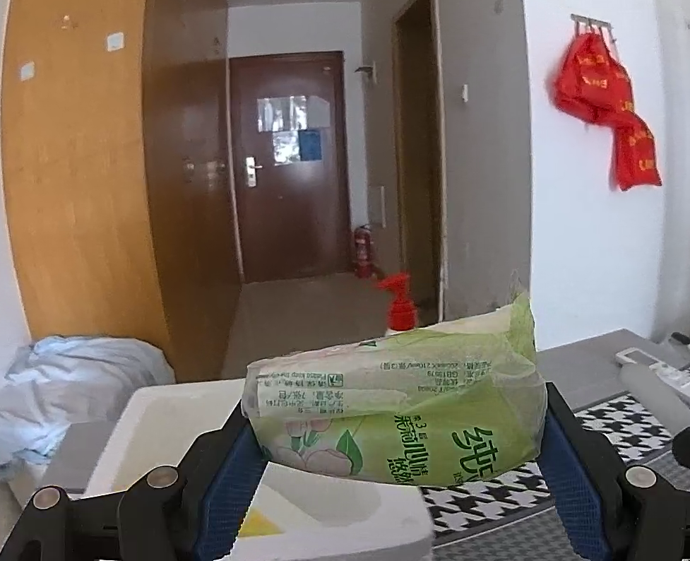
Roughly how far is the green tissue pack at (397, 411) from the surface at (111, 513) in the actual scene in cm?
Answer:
6.8 cm
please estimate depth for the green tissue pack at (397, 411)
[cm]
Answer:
9.6 cm
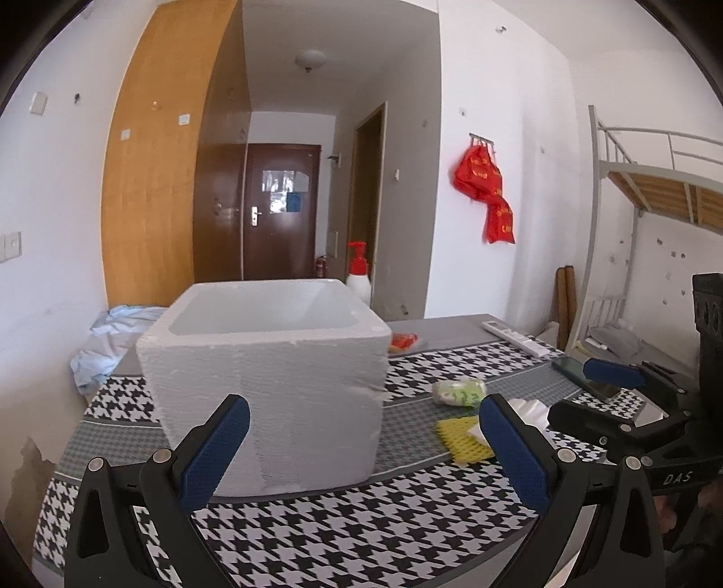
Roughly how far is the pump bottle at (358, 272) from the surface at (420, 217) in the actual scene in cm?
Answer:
130.2 cm
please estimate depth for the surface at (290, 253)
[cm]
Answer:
379.9 cm
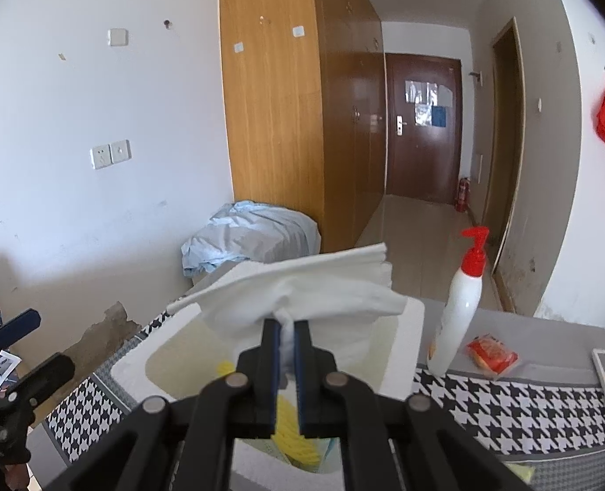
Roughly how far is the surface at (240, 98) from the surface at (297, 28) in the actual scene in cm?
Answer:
51.3 cm
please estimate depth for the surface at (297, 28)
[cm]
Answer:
102.8 cm
